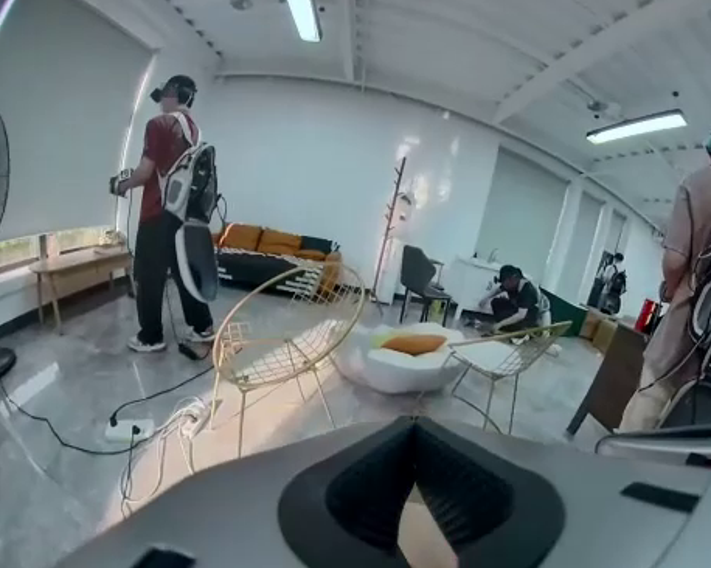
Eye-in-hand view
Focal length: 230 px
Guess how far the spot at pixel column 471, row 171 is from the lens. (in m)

2.82 meters

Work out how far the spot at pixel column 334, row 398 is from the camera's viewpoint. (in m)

1.22 meters

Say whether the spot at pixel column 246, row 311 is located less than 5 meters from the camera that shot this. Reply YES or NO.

YES

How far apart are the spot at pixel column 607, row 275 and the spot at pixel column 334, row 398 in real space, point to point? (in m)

5.11 meters

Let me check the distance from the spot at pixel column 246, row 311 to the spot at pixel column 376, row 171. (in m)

2.25 meters

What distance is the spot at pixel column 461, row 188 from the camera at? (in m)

2.88 meters

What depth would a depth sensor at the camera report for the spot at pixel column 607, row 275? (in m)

2.85 meters

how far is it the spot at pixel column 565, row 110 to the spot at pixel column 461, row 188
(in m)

1.68 meters

